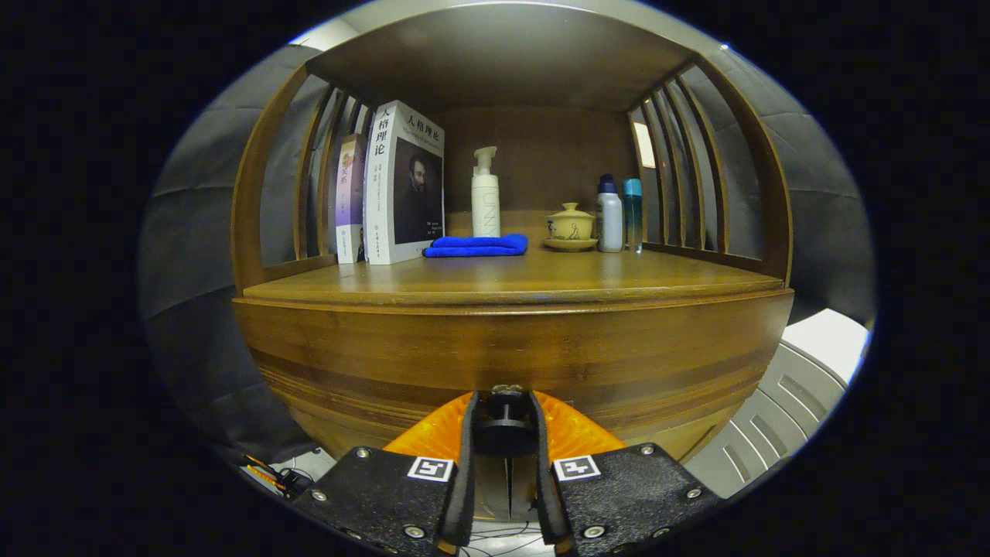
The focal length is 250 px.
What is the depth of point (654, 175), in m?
0.37
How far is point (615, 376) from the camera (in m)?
0.14
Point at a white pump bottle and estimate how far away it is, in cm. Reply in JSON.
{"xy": [486, 225], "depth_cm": 37.2}
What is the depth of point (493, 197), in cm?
36.5
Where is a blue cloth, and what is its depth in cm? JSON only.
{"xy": [448, 246], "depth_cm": 34.0}
